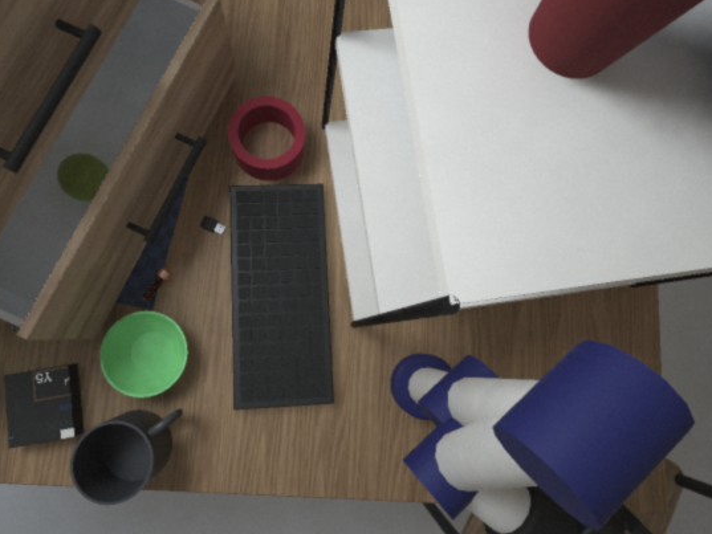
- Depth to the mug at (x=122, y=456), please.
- 54.9 centimeters
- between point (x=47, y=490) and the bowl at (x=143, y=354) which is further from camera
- point (x=47, y=490)
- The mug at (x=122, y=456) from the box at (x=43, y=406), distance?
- 11.4 centimeters
